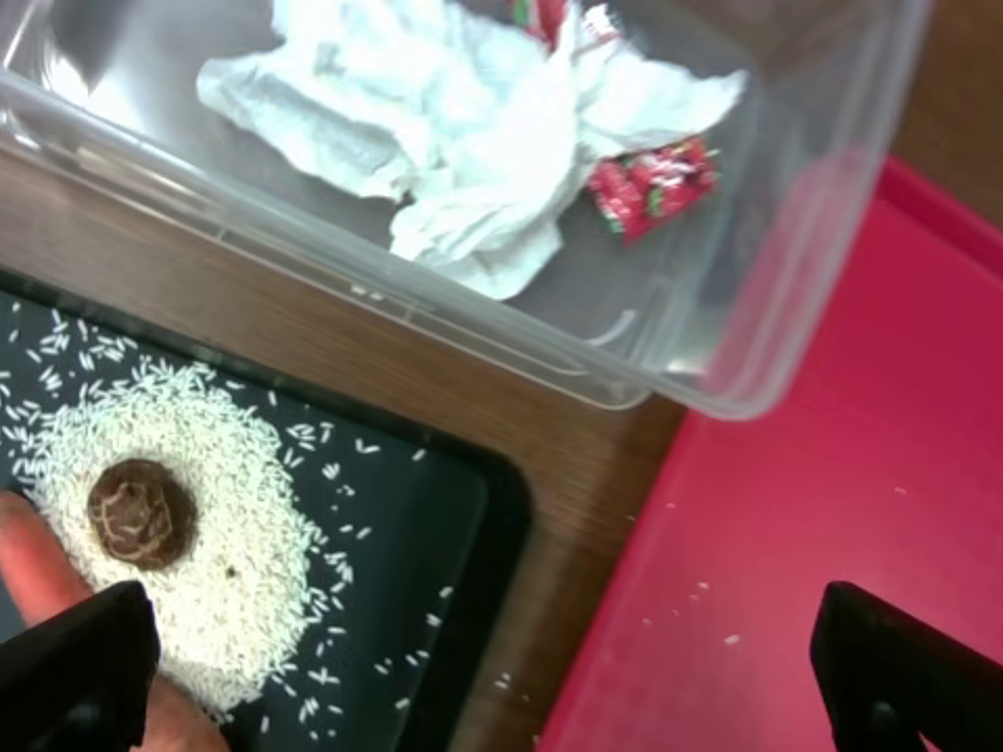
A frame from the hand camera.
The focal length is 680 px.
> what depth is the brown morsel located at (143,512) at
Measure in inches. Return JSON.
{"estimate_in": 9.8}
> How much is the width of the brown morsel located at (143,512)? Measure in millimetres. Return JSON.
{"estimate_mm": 43}
